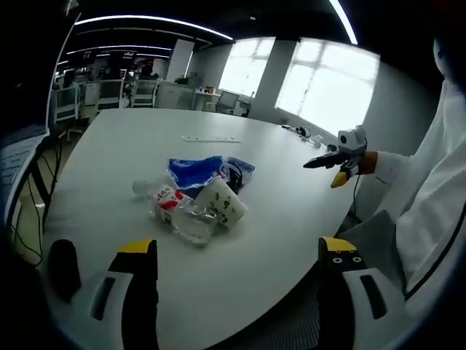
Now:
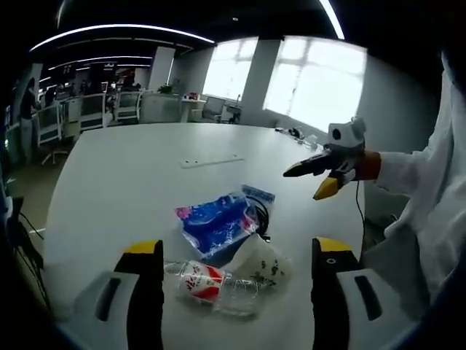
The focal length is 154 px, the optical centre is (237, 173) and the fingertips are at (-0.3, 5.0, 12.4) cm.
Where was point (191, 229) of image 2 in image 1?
[174, 168]
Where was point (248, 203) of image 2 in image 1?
[224, 163]
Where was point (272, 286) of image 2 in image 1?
[225, 223]
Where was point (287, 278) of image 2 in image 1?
[239, 217]
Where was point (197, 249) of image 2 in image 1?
[175, 182]
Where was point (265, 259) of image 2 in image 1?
[219, 193]
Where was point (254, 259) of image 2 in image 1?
[211, 191]
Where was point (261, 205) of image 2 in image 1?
[238, 170]
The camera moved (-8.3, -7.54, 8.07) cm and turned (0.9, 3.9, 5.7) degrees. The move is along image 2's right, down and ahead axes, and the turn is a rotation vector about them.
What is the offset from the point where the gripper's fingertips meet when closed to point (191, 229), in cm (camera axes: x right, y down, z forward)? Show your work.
In image 1: (174, 168)
Lens distortion: too large to triangulate
Depth: about 21.7 cm
Right of the camera: about -7.0 cm
Down from the camera: about 8.5 cm
From the fingertips = (right, down, depth) - fingertips = (-7.0, 8.5, 21.7) - (-0.3, 5.0, 12.4) = (-6.7, 3.5, 9.3) cm
Would the fingertips close on that exact spot? no
